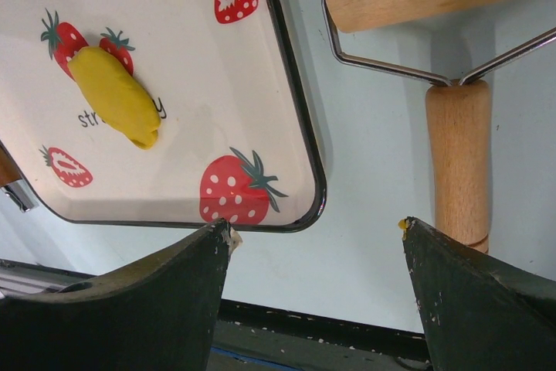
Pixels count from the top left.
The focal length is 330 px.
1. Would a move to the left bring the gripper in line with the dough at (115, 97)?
yes
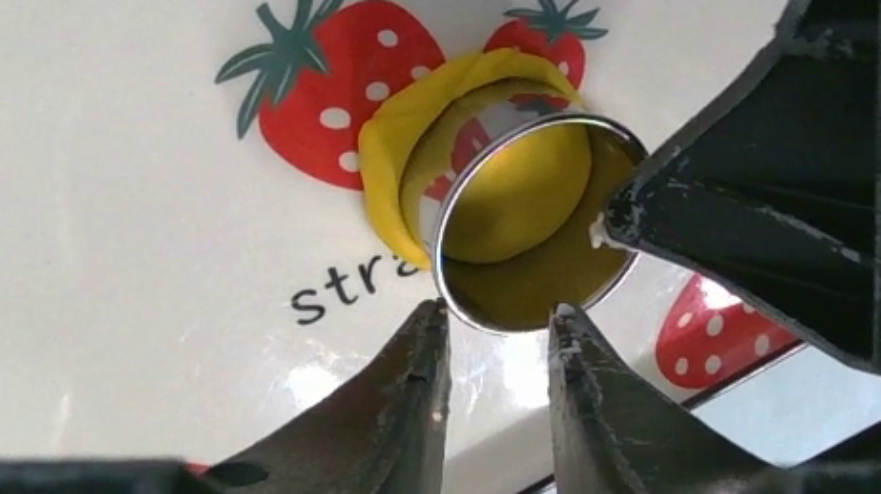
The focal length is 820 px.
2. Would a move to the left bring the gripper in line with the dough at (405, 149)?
yes
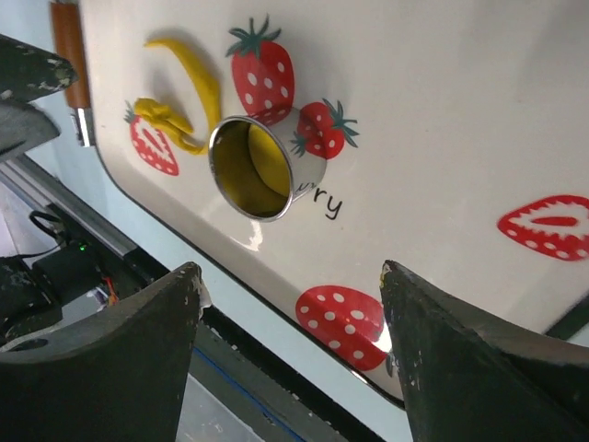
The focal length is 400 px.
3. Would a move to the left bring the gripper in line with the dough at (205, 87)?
yes
